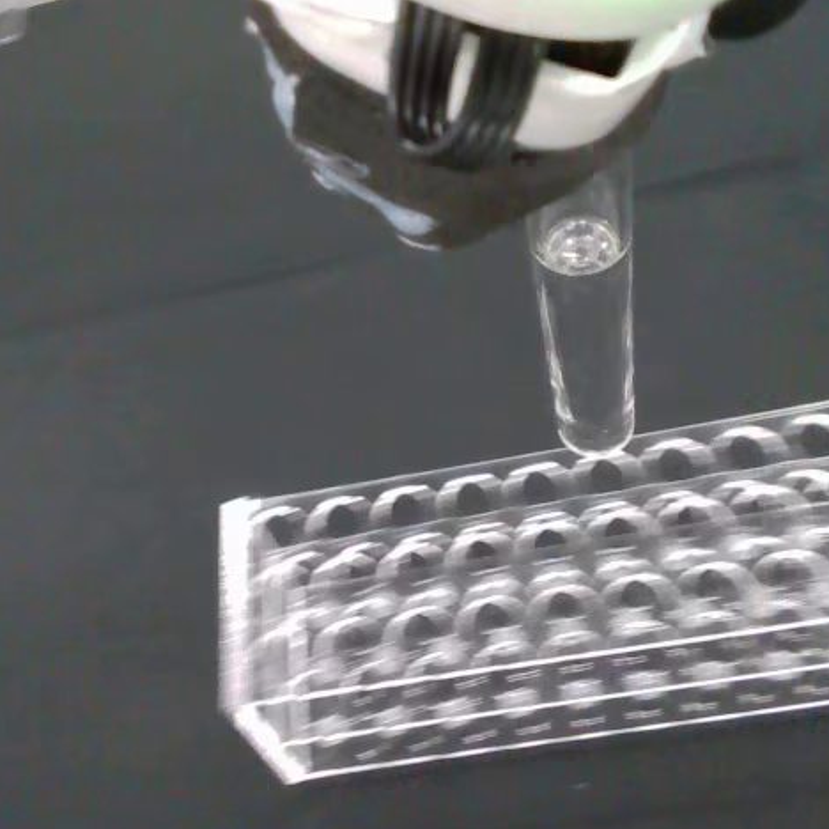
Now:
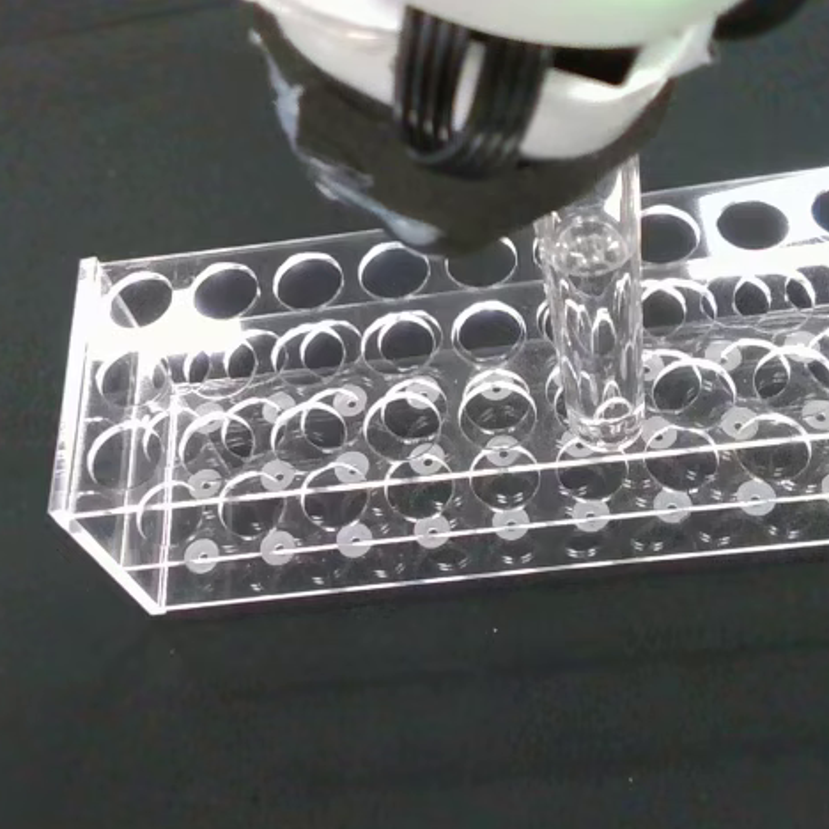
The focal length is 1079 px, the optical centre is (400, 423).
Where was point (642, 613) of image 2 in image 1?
[697, 767]
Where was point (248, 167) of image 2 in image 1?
[345, 401]
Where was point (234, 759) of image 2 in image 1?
out of view
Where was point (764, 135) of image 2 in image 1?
[767, 356]
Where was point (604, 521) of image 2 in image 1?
[658, 692]
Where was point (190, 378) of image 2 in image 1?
[314, 584]
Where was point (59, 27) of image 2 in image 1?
[185, 293]
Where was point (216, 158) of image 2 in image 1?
[319, 395]
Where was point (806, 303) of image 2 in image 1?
[810, 499]
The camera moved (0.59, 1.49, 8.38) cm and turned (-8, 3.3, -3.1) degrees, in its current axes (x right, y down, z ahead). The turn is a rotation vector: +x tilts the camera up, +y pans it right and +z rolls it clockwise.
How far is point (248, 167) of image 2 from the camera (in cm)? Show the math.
Same point in image 1: (345, 401)
Lens distortion: small
With the camera's turn undone = (345, 401) rotated by (8, -3.3, 3.1) degrees = (287, 244)
Shift in y = 244 − 167 = 77 px
Pixels from centre = 244 − 423 = -179 px
Depth = (focal length × move down − pixels from centre × move ahead) ÷ shift = (1079 × 1.49 − (-179) × 8.38) ÷ 77 = (1607.71 − (-1500.02)) ÷ 77 = 3107.73 ÷ 77 = 40.4 cm
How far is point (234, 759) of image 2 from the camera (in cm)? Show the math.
Same point in image 1: out of view, so can't triangulate
Depth by eye ≈ 30.6 cm
